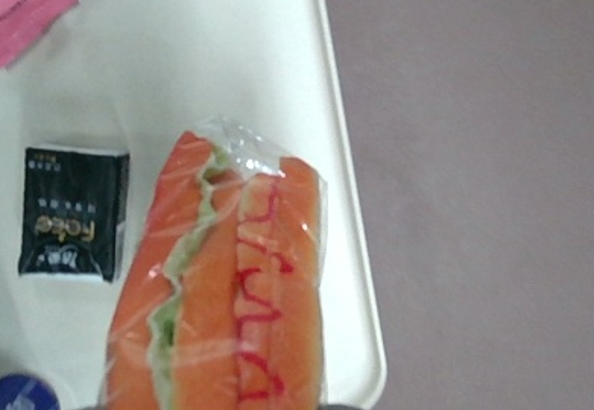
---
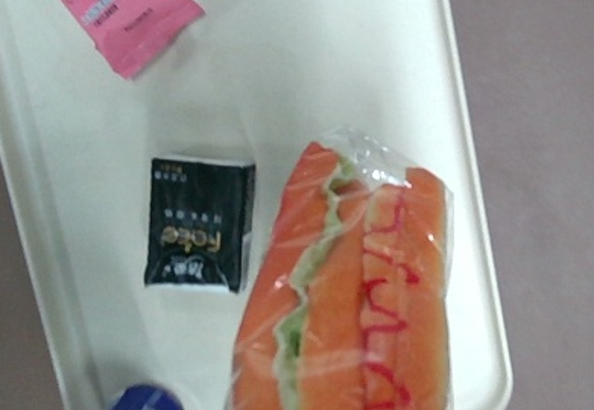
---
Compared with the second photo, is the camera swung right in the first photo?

Yes.

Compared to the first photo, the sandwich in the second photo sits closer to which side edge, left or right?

Right.

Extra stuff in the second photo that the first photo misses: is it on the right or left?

Left.

